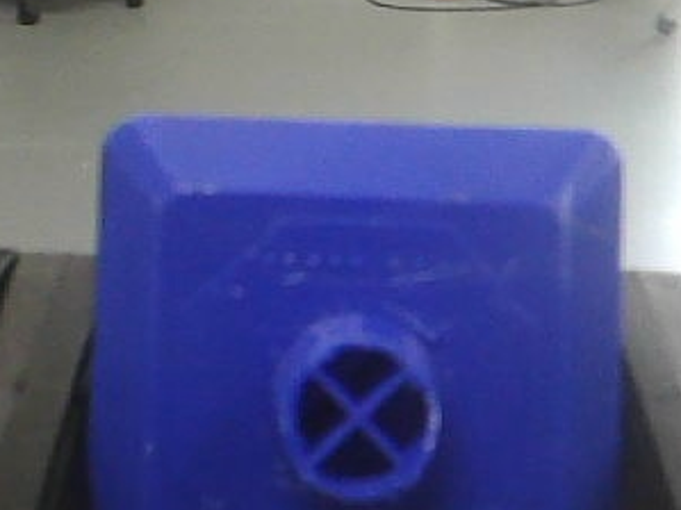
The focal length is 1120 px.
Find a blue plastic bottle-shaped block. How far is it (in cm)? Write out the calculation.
Pixel: (356, 379)
Edges: (94, 380), (620, 397)
Size in the image = √((620 - 94)² + (397 - 380)²) = 526 px
True size ≈ 4.2 cm
Depth = focal length × true size / size in the image = 1120 × 4.2 / 526 = 8.9 cm
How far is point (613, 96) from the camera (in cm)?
276.3
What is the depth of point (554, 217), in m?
0.088
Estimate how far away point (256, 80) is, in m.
2.864
